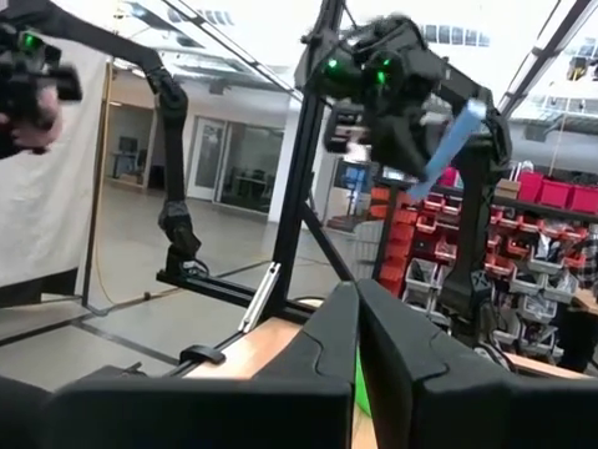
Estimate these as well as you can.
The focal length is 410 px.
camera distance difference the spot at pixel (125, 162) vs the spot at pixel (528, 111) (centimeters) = 64.3
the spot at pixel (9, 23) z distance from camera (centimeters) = 42.3
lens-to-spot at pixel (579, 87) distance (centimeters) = 348.0
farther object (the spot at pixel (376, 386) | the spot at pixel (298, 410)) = spot at pixel (376, 386)
